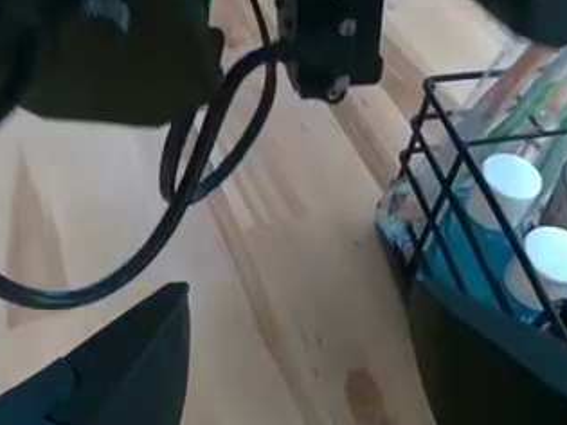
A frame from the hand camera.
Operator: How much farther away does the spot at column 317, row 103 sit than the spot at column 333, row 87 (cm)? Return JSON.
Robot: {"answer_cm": 18.4}
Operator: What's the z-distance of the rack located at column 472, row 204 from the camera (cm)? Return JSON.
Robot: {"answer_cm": 22.9}
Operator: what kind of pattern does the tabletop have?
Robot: It has a light wood grain with darker streaks and a brown knot.
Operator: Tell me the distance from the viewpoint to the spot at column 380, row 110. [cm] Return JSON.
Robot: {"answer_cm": 38.5}
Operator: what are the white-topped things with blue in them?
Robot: They're small bottles of blue liquid with white caps.
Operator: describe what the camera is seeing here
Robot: A wrist view of a wooden surface with dark gripper parts and a looping black cable, and on the right a black wire basket holding white-capped bottles of blue liquid and some clear-wrapped items.
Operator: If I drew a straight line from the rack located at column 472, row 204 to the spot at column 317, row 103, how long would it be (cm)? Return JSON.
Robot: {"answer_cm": 17.6}
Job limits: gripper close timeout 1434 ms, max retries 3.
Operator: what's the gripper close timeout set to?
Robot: 1434 ms
